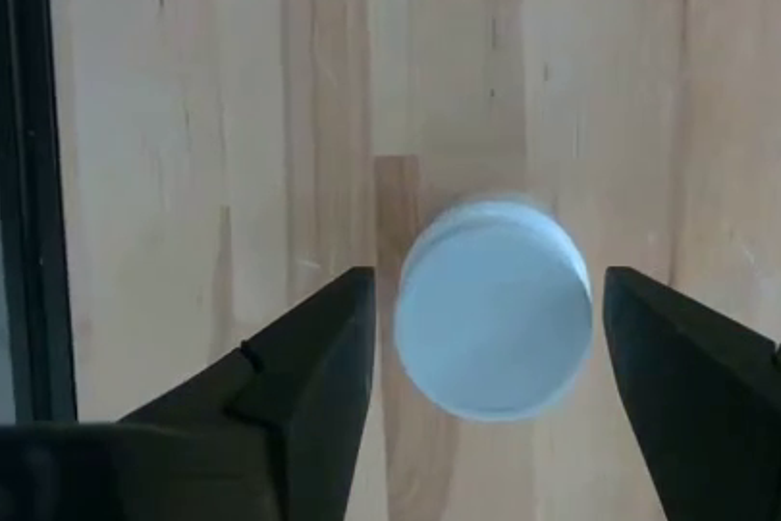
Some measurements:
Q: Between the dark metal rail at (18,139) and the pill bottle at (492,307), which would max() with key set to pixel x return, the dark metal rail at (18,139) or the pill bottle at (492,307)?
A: the pill bottle
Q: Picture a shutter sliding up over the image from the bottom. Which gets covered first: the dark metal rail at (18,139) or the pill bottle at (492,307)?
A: the pill bottle
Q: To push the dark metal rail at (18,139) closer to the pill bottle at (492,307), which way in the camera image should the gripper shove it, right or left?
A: right
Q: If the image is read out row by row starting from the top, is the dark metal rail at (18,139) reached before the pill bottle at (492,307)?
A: yes
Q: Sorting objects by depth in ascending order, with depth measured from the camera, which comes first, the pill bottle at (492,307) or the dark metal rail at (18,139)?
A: the pill bottle
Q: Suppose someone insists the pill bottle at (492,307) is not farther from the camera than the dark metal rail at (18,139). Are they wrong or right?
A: right
